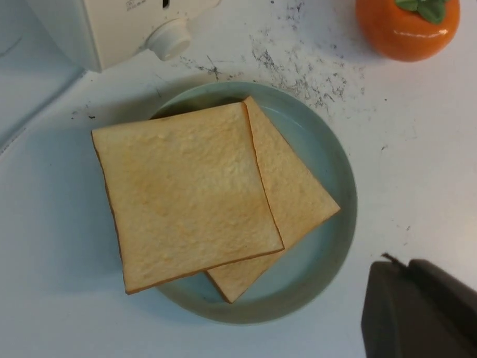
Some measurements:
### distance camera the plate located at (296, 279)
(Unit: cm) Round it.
37

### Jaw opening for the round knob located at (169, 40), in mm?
29

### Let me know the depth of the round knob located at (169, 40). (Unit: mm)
328

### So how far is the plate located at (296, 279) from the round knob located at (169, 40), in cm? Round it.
20

